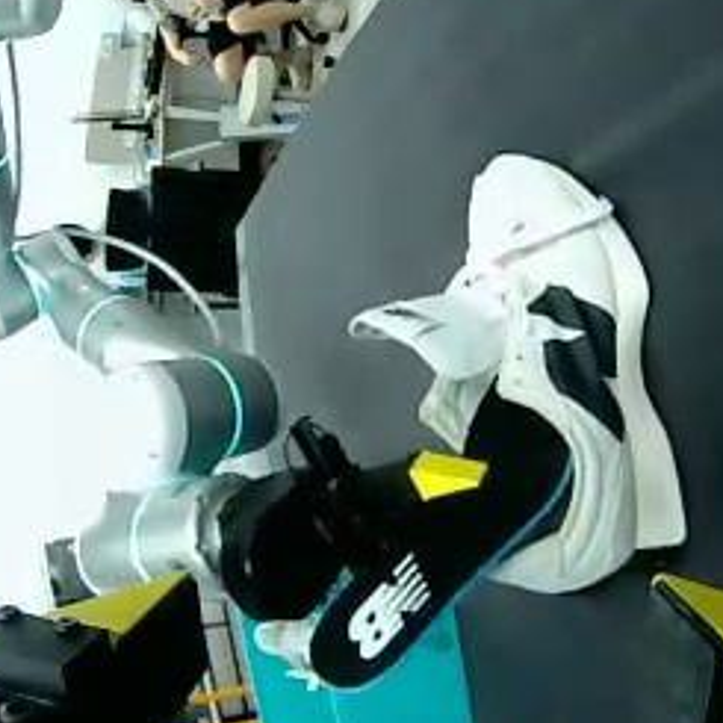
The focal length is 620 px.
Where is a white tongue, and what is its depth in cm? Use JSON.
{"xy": [452, 329], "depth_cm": 33.0}
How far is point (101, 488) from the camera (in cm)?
284.2
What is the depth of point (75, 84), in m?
3.25
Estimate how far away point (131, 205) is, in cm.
195.0
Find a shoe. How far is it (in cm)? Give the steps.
Location: (538, 320)
Opposite edges: (470, 249), (643, 548)
Apparent size = √((643 - 470)² + (548 - 249)²) = 345 px
Physical size ≈ 21.1 cm
Distance = focal length · physical size / apparent size = 620 · 21.1 / 345 = 37.9 cm
